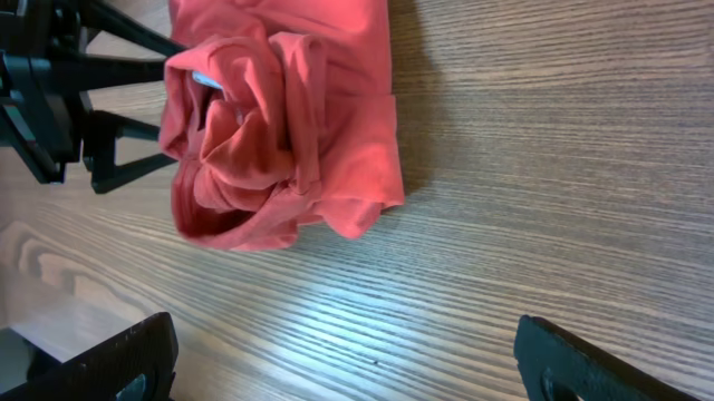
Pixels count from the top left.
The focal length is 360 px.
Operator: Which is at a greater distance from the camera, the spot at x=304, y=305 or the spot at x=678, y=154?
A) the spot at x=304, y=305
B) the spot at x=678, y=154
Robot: A) the spot at x=304, y=305
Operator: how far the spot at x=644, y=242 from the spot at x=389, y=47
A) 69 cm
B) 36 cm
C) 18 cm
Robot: C) 18 cm
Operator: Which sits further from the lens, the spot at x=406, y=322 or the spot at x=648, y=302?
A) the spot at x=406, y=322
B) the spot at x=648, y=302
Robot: A) the spot at x=406, y=322
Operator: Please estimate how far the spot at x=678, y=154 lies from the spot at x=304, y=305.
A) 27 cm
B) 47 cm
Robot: A) 27 cm
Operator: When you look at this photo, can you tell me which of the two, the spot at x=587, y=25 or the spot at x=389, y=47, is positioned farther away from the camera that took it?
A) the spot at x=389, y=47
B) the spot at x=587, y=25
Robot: A) the spot at x=389, y=47
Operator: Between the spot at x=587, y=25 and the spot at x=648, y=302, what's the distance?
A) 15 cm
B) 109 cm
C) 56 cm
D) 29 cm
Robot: A) 15 cm
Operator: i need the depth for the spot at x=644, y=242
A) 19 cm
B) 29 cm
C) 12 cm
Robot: A) 19 cm
